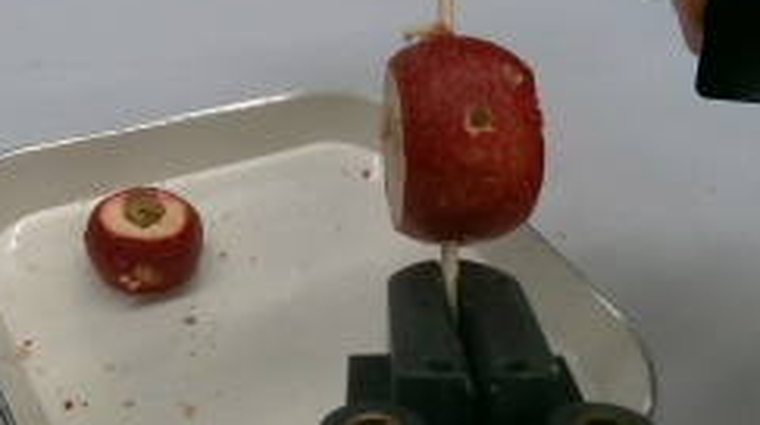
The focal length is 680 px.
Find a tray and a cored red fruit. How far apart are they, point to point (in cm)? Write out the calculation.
Tray: at (170, 395), depth ≈ 16.2 cm
Cored red fruit: at (145, 226), depth ≈ 17.3 cm
Gap across the image ≈ 4.2 cm
Depth gap = 17.3 − 16.2 = 1.1 cm
Total distance = √(gap across the image² + depth gap²) = √(4.2² + 1.1²) = 4.3 cm
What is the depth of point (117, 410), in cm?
15.6
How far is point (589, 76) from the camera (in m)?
0.334
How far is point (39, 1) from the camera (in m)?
0.265
